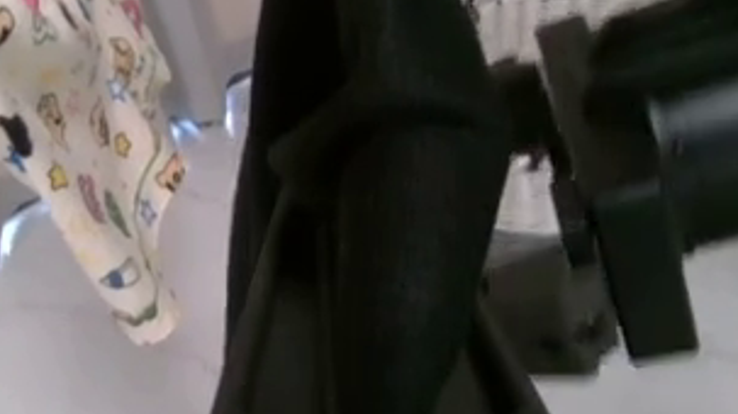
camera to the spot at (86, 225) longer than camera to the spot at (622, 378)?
Nope

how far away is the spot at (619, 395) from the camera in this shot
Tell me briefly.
The range from the camera to the spot at (619, 395) is 1.3 m.

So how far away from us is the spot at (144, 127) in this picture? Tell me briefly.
From the viewpoint of this photo, the spot at (144, 127) is 0.8 m away.

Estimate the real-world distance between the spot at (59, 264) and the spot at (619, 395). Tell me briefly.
Going straight from the spot at (59, 264) to the spot at (619, 395) covers 1.0 m.

